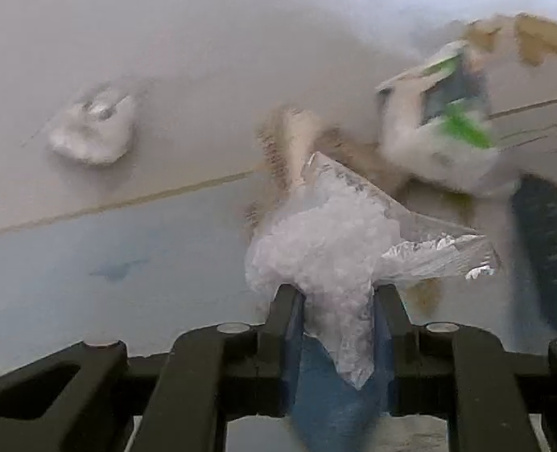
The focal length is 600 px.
[request] Distance of the spot at (478,282) from the lens, in centimeters?
[reply] roughly 30 cm
[request] Straight-line distance, the spot at (77,185) to the spot at (113,381), in centimeters?
[reply] roughly 25 cm
[request] The spot at (551,15) or the spot at (113,381): which one is farther away from the camera?
[reply] the spot at (551,15)
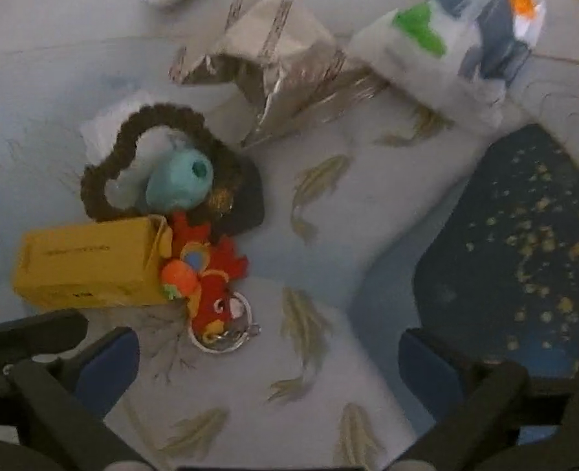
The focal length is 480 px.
[request] Distance of the spot at (542,43) from the lens, in centimeters?
[reply] roughly 25 cm
[request] Straight-line distance, the spot at (542,43) to the spot at (89,198), in centimeters?
[reply] roughly 27 cm
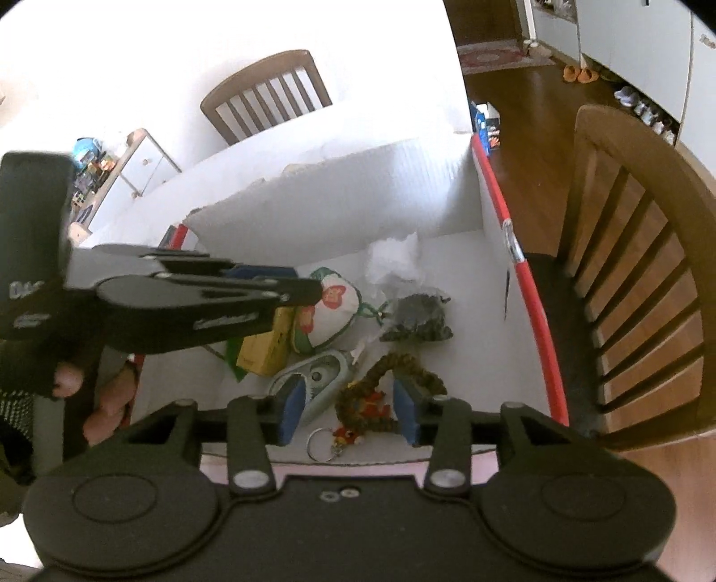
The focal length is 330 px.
[request] Distance of the spot at (366,45) from the lens, in centimeters?
[reply] roughly 93 cm
[request] Straight-line distance, the spot at (527,71) to the spot at (486,204), in centimeters?
[reply] roughly 243 cm
